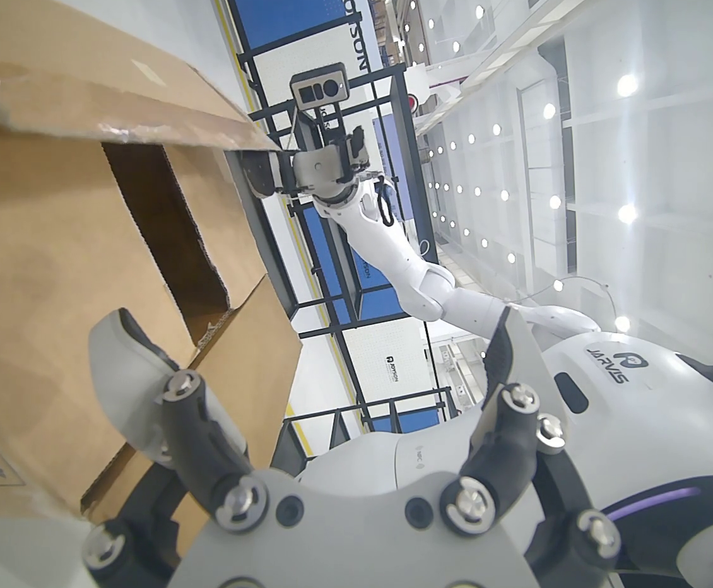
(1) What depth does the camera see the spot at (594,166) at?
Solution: 393.7 centimetres.
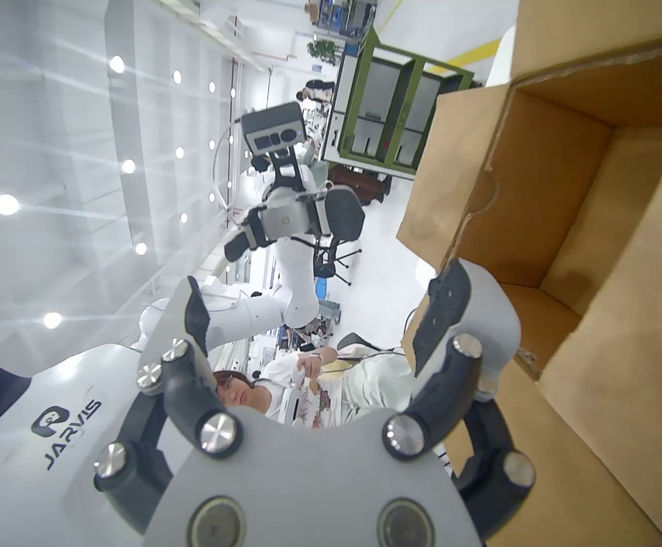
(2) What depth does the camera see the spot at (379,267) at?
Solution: 257.2 centimetres.
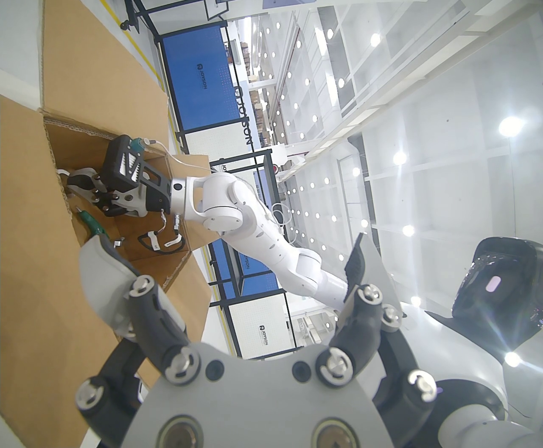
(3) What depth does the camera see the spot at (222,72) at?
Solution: 287.5 centimetres.
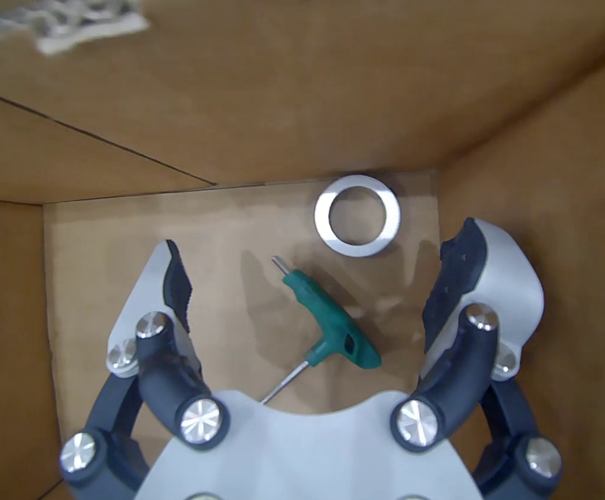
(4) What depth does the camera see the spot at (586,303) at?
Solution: 7.0 centimetres.
